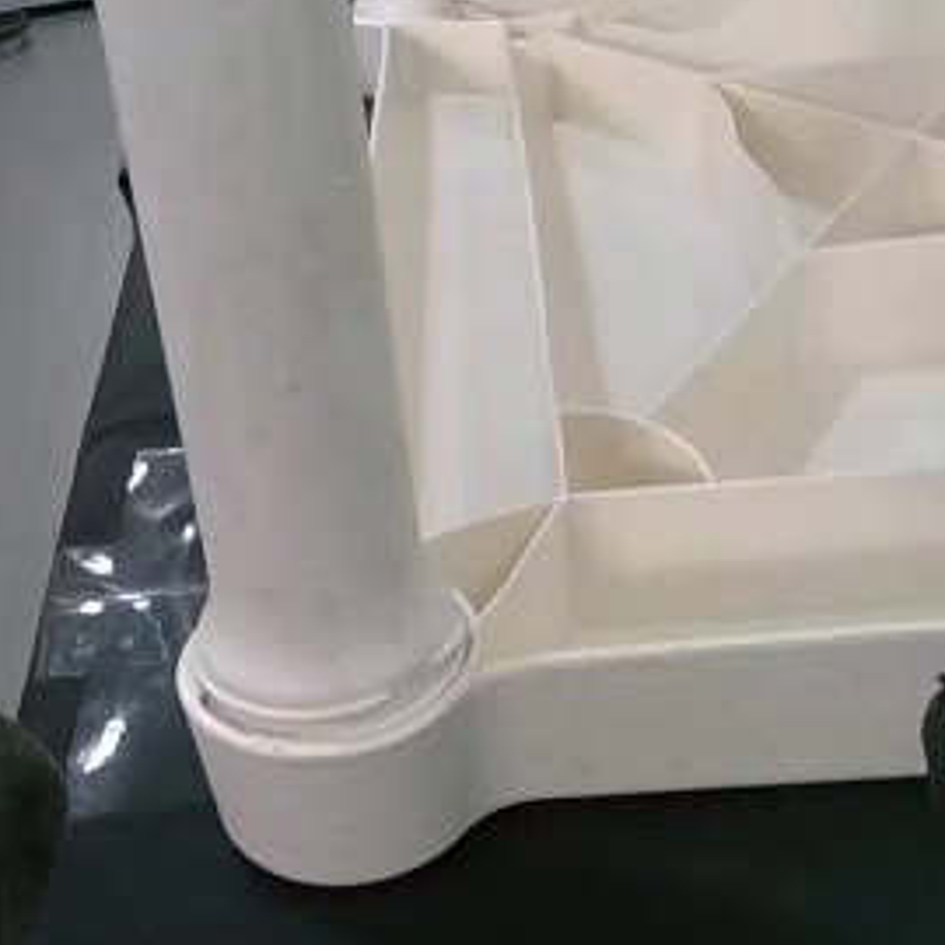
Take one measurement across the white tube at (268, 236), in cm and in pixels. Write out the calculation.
Actual size ≈ 3.2 cm
Opposite edges: (147, 254), (376, 220)
Size in pixels = √((376 - 147)² + (254 - 220)²) = 232 px
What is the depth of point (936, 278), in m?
0.354
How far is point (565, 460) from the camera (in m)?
0.285
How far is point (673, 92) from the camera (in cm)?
51.4
